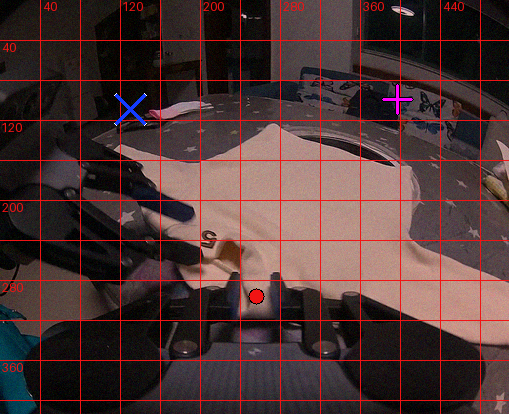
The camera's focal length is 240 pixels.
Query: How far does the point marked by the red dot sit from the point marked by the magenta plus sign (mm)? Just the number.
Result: 1909
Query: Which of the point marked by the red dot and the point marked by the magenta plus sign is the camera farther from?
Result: point marked by the magenta plus sign
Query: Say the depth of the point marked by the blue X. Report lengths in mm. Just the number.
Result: 3188
